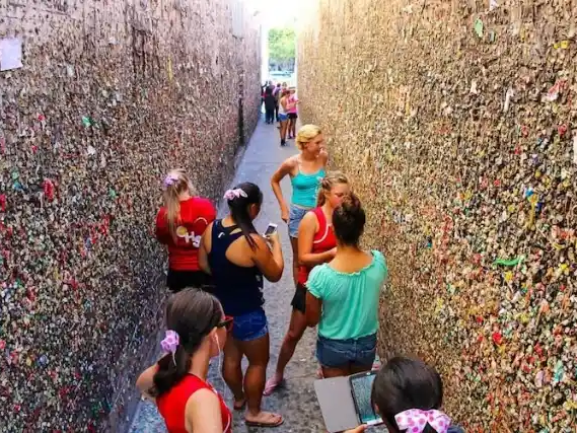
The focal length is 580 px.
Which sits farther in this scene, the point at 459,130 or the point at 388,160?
the point at 388,160

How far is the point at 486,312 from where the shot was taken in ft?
8.13

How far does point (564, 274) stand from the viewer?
1834mm

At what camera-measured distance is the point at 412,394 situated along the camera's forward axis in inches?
77.9

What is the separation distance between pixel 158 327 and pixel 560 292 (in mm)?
3881

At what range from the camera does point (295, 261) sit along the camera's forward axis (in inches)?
217

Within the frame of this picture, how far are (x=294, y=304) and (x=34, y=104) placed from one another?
2260mm

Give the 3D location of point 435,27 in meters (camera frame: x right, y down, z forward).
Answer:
(0.83, -1.06, 3.27)

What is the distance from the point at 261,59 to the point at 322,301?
2639 cm

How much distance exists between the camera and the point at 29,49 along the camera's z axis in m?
2.49

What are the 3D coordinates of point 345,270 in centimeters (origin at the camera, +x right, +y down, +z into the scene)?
(31, 30, 320)

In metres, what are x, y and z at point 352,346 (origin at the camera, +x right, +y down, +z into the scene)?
(0.37, 0.75, 3.37)

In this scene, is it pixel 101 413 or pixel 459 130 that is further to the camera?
pixel 101 413

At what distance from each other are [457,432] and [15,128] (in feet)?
6.72

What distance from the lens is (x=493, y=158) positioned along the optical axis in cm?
240

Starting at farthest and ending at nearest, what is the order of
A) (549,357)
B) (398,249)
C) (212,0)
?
(212,0) → (398,249) → (549,357)

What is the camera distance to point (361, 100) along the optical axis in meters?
5.96

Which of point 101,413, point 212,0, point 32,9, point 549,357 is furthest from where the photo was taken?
point 212,0

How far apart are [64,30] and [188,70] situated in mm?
3888

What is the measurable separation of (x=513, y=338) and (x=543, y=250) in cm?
41

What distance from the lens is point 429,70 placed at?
134 inches

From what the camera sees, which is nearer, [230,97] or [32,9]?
[32,9]

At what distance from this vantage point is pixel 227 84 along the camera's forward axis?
38.0 feet
